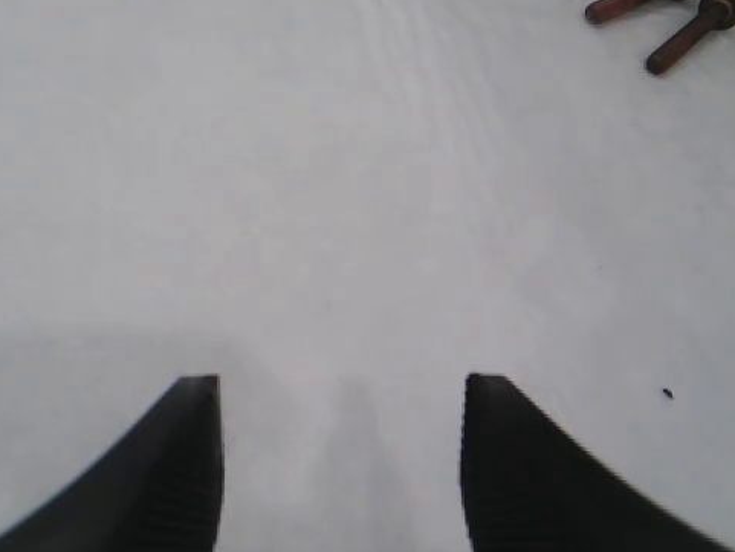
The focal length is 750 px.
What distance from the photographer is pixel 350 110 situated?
0.28 metres

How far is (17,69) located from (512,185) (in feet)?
0.58

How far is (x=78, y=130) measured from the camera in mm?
234

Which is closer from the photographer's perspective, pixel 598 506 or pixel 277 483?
pixel 598 506

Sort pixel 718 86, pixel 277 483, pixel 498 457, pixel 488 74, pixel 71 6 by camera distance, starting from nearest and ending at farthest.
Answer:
pixel 498 457
pixel 277 483
pixel 71 6
pixel 488 74
pixel 718 86

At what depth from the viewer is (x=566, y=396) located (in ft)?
0.80

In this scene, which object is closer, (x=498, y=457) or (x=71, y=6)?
(x=498, y=457)

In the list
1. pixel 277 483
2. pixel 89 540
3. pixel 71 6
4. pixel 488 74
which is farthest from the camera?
pixel 488 74

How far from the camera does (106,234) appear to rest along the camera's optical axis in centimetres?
22.0

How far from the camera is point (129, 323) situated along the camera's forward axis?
0.685ft

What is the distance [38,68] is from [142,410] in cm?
12.2

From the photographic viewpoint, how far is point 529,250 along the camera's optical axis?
0.27 m

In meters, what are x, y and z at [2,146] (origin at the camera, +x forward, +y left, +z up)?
(0.223, 0.110, 0.039)

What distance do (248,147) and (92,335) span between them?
84mm

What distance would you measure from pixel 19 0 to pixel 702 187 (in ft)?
0.89

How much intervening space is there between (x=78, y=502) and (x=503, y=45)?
0.945 feet

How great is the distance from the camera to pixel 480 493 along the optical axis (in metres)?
0.11

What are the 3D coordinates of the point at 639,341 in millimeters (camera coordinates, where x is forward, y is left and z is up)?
(264, -92, -22)

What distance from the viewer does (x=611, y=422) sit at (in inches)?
9.60

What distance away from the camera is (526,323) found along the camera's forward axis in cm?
25.3

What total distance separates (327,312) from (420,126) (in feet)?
0.30

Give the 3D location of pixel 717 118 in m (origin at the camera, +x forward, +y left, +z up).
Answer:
(0.346, -0.157, 0.071)

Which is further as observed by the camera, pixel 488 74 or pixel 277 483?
pixel 488 74
